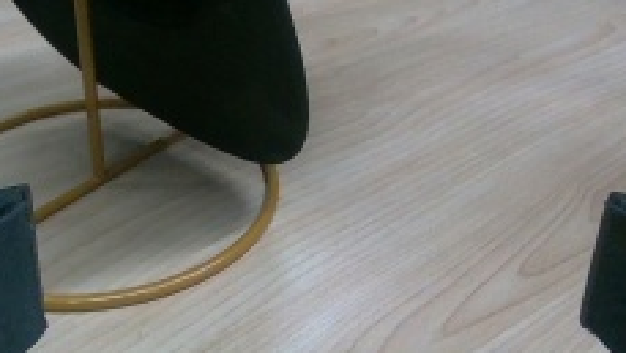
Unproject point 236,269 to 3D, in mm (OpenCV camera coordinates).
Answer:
(-29, 35, 222)

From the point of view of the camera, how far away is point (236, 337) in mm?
194

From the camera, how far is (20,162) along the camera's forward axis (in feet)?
0.88

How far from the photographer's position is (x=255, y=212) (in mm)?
253

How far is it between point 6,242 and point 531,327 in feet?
0.60

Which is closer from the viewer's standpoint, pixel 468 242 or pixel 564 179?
pixel 468 242

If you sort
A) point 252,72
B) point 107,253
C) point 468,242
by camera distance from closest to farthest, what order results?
point 252,72 → point 107,253 → point 468,242

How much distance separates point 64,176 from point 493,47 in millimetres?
319

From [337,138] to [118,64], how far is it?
0.13 metres

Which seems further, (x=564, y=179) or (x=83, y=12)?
(x=564, y=179)

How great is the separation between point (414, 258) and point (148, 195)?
4.56 inches

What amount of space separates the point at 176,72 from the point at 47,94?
0.544 ft

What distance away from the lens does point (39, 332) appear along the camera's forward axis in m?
0.09

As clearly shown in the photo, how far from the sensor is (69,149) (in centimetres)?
28.2

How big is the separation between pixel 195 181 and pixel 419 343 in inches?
4.87

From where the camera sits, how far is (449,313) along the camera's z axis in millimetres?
213

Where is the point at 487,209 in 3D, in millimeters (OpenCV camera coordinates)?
(77, 15, 271)

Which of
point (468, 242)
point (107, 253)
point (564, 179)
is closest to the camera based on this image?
point (107, 253)

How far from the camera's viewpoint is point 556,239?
0.840 feet

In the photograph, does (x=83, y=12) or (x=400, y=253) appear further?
(x=400, y=253)

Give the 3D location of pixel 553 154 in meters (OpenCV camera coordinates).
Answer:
(0.123, -0.011, 0.319)

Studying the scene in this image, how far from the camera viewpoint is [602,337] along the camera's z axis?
3.76 inches

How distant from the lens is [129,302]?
200 mm
